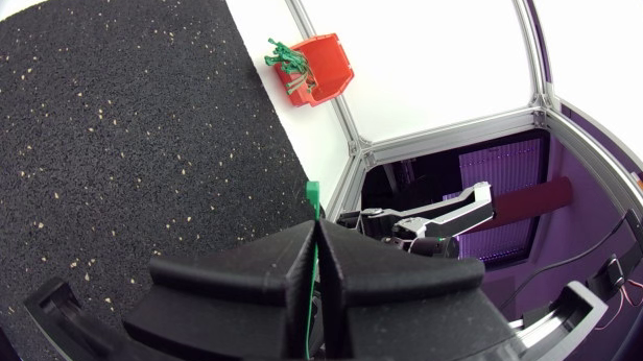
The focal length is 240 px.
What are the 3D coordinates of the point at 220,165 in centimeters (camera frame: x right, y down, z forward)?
(-14.6, -2.0, 32.1)

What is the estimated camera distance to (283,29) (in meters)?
0.57

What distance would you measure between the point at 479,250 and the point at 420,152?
11.595ft

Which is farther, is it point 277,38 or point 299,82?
point 277,38

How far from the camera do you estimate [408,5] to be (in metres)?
0.55

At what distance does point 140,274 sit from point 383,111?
79.9 centimetres

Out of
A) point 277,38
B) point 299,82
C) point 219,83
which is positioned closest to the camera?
point 219,83

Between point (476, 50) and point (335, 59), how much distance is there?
466mm

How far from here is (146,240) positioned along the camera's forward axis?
0.20 metres

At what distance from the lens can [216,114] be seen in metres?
0.32

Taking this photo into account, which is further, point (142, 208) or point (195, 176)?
point (195, 176)

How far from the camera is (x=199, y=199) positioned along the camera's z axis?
0.28m

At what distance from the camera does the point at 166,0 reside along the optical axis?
22.8 cm

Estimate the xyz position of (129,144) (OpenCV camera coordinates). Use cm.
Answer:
(-21.3, -3.5, 19.8)

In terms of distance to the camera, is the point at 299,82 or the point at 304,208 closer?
the point at 299,82

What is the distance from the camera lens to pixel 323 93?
55.5 centimetres

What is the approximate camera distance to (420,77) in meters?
0.67

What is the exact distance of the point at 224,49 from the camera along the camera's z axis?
34.9 centimetres

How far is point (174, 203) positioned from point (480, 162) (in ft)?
9.57

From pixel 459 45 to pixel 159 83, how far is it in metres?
0.79

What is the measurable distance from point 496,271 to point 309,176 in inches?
161.30

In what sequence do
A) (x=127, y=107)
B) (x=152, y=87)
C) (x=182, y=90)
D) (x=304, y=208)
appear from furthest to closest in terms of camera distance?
(x=304, y=208) → (x=182, y=90) → (x=152, y=87) → (x=127, y=107)

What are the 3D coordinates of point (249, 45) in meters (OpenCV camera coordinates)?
(-0.152, -0.286, 0.428)
